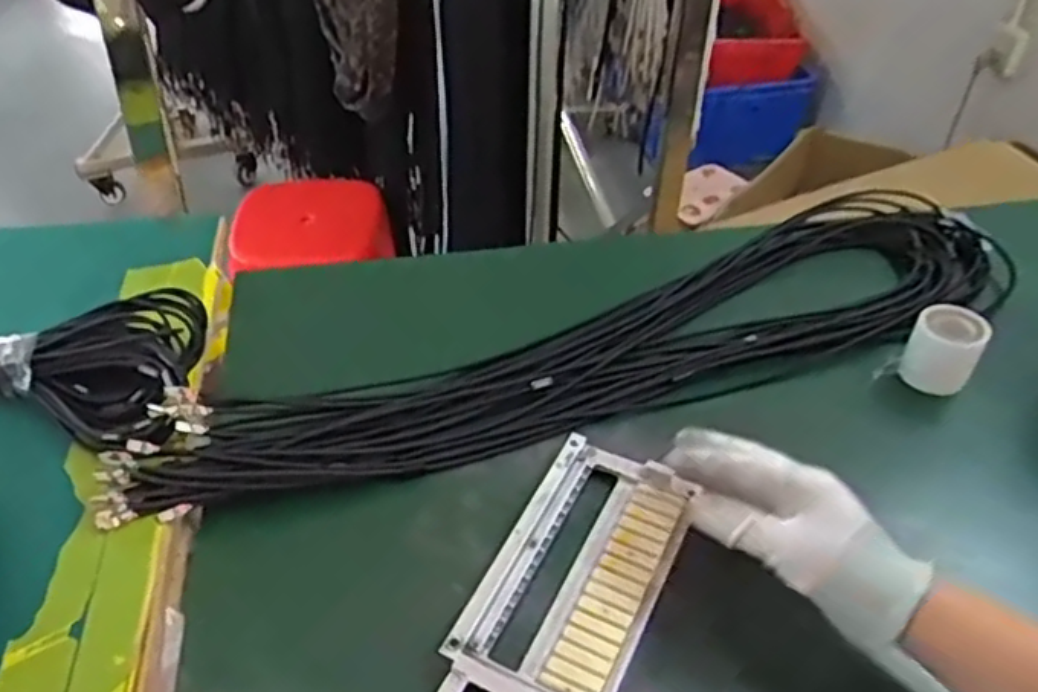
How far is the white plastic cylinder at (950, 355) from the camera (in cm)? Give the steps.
Endpoints: (966, 307), (922, 393)
True size ~ 7.6 cm
Apparent size = sqrt((966 - 922)**2 + (393 - 307)**2) = 97 px
Focal length ~ 850 px
Distance from the camera = focal length * true size / apparent size = 850 * 7.6 / 97 = 66.6 cm
